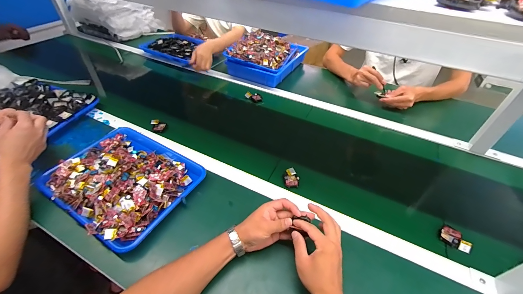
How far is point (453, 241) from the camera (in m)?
0.505
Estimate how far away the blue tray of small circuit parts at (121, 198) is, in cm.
58.5
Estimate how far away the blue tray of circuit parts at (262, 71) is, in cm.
105.8
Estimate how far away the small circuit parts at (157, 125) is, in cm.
76.8
